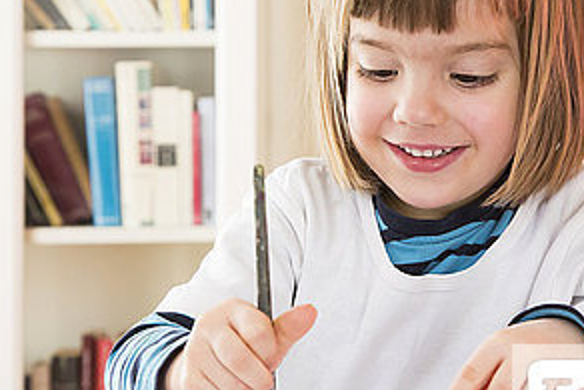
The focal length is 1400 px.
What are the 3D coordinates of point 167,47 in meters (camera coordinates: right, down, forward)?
(-0.20, -0.24, 2.30)

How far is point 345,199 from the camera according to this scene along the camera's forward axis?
122cm

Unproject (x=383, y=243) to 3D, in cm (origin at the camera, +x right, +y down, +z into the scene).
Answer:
(8, 4, 118)

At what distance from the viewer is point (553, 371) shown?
79 centimetres

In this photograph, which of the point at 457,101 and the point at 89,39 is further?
the point at 89,39

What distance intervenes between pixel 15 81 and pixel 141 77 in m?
0.20

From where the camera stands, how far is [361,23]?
1078 millimetres

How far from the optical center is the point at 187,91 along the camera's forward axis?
7.52 feet

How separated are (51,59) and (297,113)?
407mm

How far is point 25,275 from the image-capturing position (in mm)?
2281

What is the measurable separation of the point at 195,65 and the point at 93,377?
531mm

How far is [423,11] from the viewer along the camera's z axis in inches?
41.0

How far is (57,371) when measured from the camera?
2.29 m

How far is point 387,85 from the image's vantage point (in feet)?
3.50

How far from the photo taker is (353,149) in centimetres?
118

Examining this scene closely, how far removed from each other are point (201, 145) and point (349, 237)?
1.11m

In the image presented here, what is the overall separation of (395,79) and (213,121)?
1.23m

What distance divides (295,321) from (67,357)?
162 cm

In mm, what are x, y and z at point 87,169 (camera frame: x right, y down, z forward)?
(-331, -42, 2295)

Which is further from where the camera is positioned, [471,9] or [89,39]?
[89,39]

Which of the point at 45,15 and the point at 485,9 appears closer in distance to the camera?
the point at 485,9
